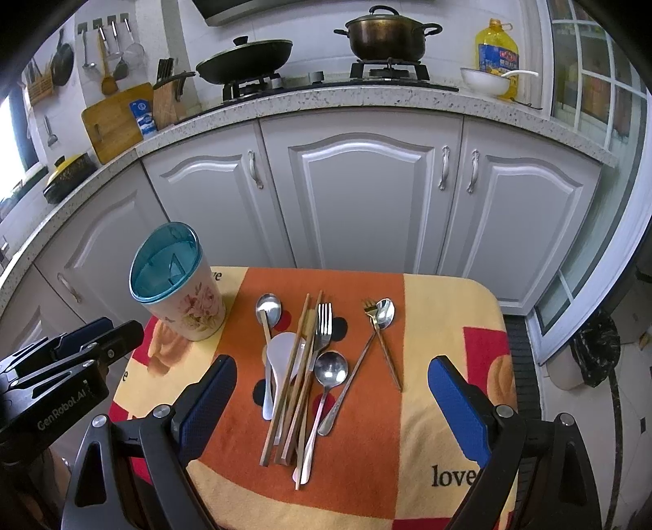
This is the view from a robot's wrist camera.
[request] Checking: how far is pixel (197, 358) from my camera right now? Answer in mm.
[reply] 324 mm
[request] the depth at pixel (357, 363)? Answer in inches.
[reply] 11.6 in
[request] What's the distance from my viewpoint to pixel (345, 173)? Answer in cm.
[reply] 53.6 cm
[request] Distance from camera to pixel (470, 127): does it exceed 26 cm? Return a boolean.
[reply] True
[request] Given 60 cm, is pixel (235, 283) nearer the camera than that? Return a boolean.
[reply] True
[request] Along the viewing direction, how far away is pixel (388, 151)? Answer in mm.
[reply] 474 mm
